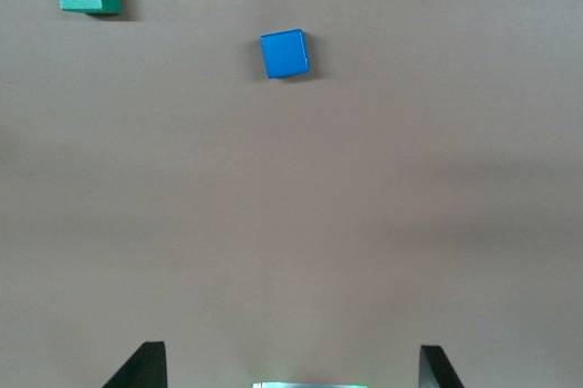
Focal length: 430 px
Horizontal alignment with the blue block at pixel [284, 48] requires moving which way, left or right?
Should be left.
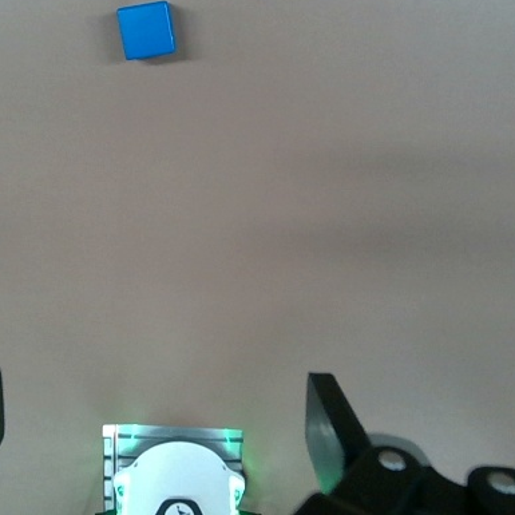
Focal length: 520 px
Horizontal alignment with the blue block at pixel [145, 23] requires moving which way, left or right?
Should be left.
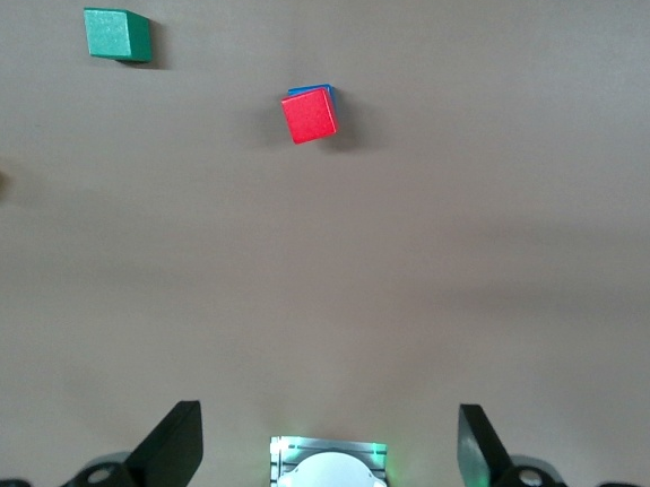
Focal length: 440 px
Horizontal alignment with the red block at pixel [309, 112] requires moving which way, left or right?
Should be left.
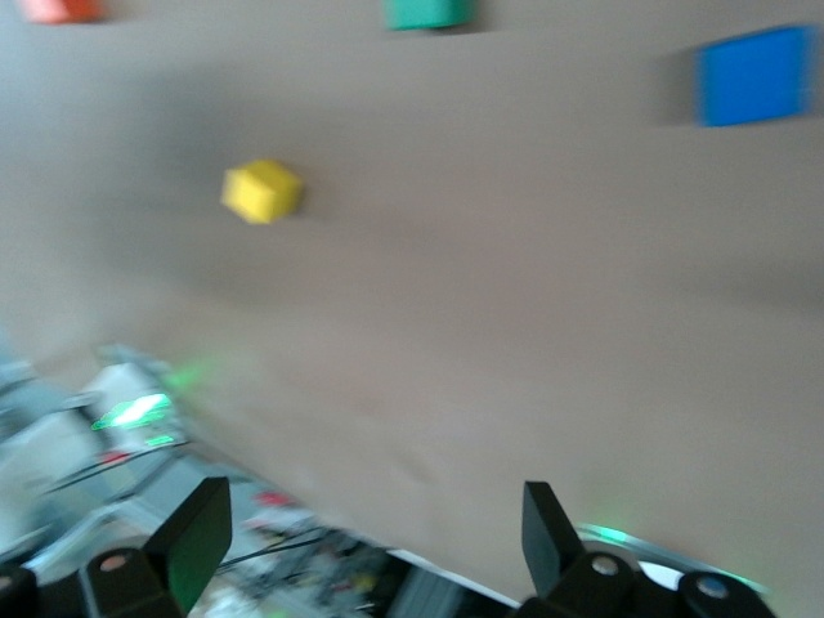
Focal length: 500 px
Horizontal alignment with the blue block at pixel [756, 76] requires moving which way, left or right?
Should be right.
